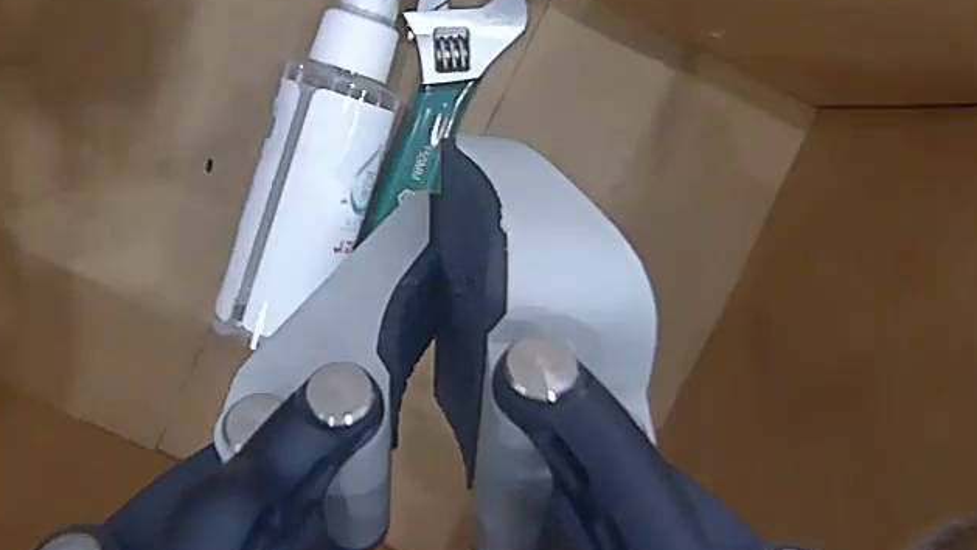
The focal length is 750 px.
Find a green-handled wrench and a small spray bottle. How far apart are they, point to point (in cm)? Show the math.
Green-handled wrench: pixel (458, 45), depth ≈ 25.8 cm
Small spray bottle: pixel (334, 107), depth ≈ 23.7 cm
Gap in the image plane ≈ 4.6 cm
Depth gap = 25.8 - 23.7 = 2.1 cm
Total distance = √(gap in the image plane² + depth gap²) = √(4.6² + 2.1²) = 5.1 cm
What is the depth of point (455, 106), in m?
0.262
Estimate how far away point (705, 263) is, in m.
0.286
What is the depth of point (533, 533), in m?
0.086
